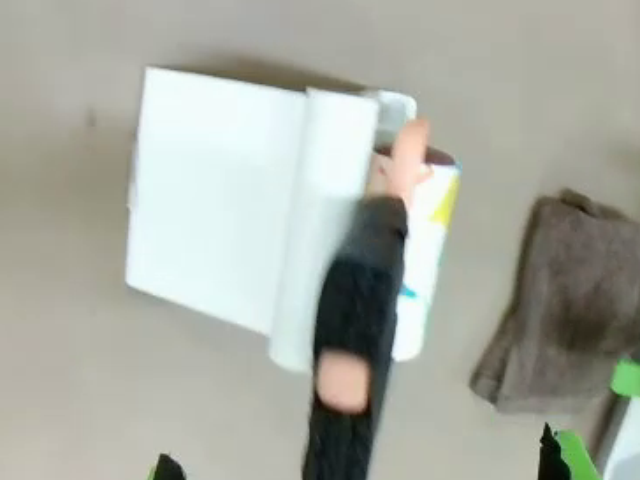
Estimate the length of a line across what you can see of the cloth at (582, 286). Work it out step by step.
Physical size ≈ 15.9 cm
Edges: (537, 412), (611, 208)
Size in the image = √((611 - 537)² + (412 - 208)²) = 217 px
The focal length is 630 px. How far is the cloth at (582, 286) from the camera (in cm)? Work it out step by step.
Distance = focal length × physical size / size in the image = 630 × 15.9 / 217 = 46.2 cm
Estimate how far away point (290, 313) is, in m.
0.239
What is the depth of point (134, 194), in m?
0.273
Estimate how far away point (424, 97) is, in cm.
33.4
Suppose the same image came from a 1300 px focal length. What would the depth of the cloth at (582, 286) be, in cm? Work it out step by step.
Distance = focal length × physical size / size in the image = 1300 × 15.9 / 217 = 95.3 cm
